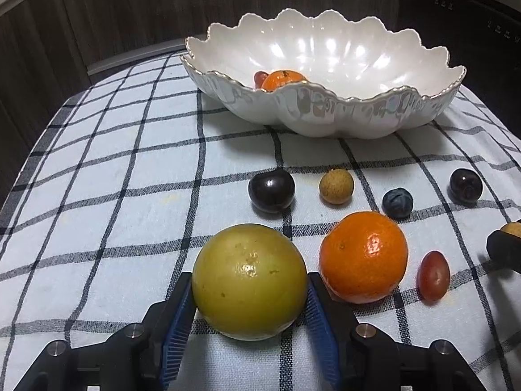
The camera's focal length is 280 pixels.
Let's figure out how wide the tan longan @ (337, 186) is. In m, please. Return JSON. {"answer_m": 0.023}
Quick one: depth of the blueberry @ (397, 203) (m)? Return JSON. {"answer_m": 0.157}
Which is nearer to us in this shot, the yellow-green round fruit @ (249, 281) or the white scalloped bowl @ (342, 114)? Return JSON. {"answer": "yellow-green round fruit"}
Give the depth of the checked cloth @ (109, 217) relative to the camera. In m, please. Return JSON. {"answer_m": 0.183}
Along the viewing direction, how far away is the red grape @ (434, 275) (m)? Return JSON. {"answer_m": 0.118}
